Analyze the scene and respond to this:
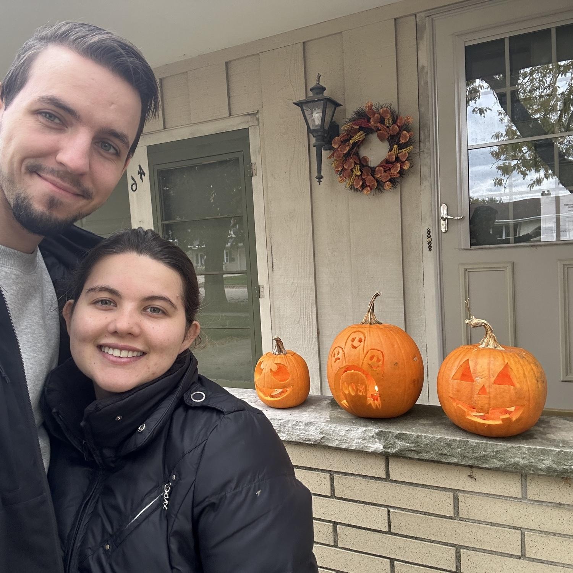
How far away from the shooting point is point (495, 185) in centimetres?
312

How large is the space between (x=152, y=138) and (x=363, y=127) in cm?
198

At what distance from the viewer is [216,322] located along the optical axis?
4223mm

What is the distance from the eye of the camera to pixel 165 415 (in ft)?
3.30

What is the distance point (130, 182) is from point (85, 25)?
3600 mm

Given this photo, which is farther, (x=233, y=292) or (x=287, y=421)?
(x=233, y=292)

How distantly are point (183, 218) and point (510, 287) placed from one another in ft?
8.80

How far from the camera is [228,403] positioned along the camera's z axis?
40.5 inches

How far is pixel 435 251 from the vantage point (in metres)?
3.21

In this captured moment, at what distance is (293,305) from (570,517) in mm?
2525

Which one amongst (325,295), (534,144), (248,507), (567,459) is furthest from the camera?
(325,295)

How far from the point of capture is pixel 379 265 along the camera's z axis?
11.1 ft

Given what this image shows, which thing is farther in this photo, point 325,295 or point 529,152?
point 325,295

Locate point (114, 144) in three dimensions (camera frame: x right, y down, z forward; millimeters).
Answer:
(-356, -292, 1007)

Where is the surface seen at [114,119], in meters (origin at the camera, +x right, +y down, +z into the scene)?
(-0.34, -0.33, 0.97)

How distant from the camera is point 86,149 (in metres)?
0.93

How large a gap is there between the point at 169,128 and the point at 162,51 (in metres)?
0.61

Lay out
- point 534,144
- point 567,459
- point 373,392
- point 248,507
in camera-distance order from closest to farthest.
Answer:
point 248,507 < point 567,459 < point 373,392 < point 534,144

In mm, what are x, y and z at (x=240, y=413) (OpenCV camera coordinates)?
(-94, 263, 1008)

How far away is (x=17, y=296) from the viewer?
105 centimetres

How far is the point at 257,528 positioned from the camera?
0.90 meters

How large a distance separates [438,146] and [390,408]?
2.07 meters

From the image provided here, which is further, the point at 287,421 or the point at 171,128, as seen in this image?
the point at 171,128
